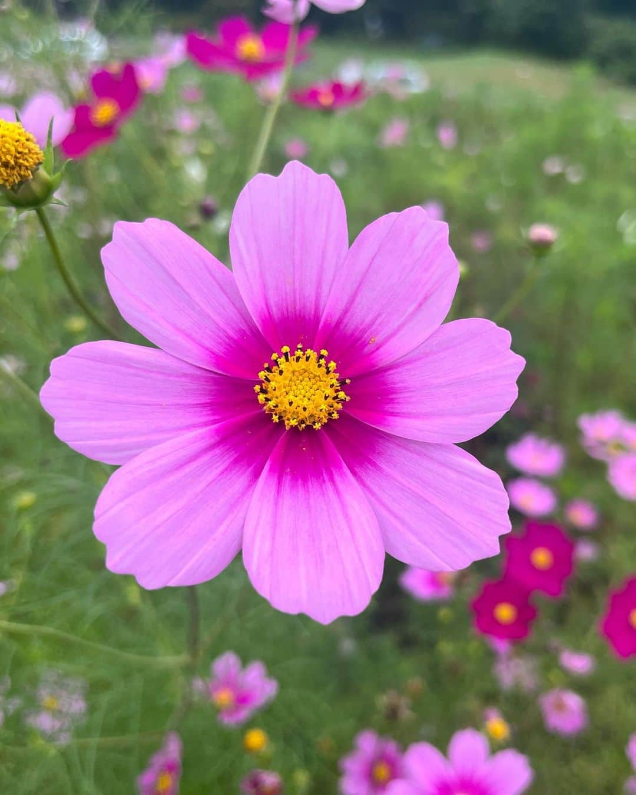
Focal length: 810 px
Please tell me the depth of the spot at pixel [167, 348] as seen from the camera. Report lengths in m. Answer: 0.137 meters
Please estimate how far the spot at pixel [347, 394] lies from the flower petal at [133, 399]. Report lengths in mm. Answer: 43 millimeters
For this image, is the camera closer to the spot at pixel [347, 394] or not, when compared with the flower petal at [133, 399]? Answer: No
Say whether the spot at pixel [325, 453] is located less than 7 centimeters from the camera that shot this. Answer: No
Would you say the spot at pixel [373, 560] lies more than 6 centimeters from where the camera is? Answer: Yes
